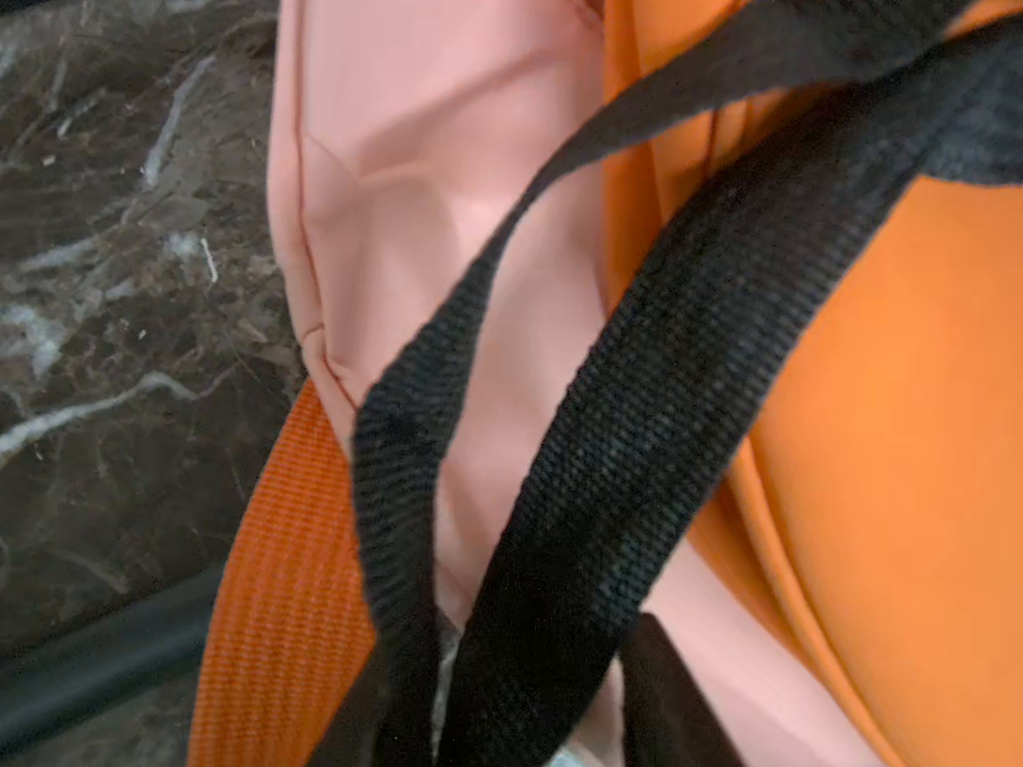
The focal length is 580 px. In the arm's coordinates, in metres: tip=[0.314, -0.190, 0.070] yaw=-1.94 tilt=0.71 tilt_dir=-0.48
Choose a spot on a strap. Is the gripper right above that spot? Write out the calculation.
Strap: at (848, 23)
Spot straight below the gripper: (498, 579)
Offset right in the image: about 0.043 m
Offset up in the image: about 0.084 m
Image right, in the arm's axes = (cos(yaw), sin(yaw)) = (cos(-1.94), sin(-1.94)) = (-0.361, -0.933)
Image up, in the arm's axes = (-sin(yaw), cos(yaw)) = (0.933, -0.361)
Move = offset right * image right + offset up * image up = 0.043 * (-0.361, -0.933) + 0.084 * (0.933, -0.361) = (0.063, -0.070) m
Goal = tip + move = (0.314, -0.190) + (0.063, -0.070) = (0.377, -0.260) m
Distance to move = sqrt(0.063^2 + (-0.070)^2) = 0.094 m
Lined up (within 0.02 m)? 0.094 >= 0.02, so no
